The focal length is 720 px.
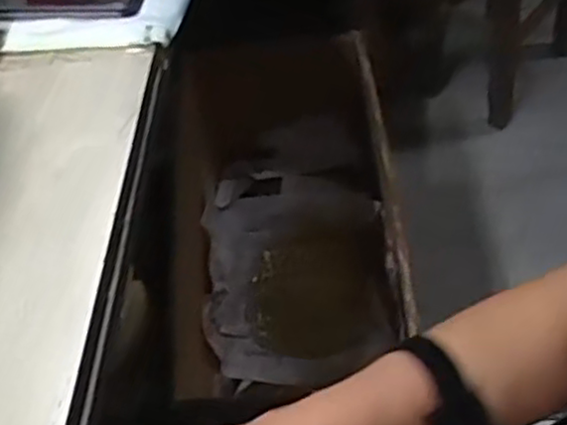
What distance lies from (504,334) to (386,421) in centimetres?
8.8

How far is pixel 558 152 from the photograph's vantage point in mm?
1611

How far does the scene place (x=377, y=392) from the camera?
1.187 feet

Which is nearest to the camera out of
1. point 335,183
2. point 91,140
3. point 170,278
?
point 91,140

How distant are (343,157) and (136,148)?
81.5cm

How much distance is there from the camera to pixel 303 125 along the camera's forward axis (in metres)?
1.34

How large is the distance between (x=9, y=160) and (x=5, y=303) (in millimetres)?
137

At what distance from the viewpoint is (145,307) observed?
3.134 ft

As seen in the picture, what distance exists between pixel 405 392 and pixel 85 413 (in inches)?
8.87

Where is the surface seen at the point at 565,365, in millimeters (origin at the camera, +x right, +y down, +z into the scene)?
(148, 80, 377)

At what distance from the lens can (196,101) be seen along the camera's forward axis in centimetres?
139.1

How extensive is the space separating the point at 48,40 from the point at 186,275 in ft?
1.54

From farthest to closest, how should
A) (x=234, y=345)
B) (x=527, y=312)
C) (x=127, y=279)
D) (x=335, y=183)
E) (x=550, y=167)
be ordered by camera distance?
(x=550, y=167)
(x=335, y=183)
(x=234, y=345)
(x=127, y=279)
(x=527, y=312)

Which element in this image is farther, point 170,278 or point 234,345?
point 234,345

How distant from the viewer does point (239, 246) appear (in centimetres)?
127.1

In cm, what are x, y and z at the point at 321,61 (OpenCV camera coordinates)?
(6.5, -26.2, 124.7)

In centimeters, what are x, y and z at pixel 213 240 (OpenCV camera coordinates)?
(-12.1, 4.9, 125.4)

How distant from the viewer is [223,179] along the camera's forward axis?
1.34m

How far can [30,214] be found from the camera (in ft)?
1.88

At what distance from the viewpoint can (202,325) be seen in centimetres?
107.6

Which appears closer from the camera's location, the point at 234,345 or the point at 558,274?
the point at 558,274

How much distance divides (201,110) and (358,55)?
0.36 metres

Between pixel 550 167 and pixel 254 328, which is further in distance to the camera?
pixel 550 167
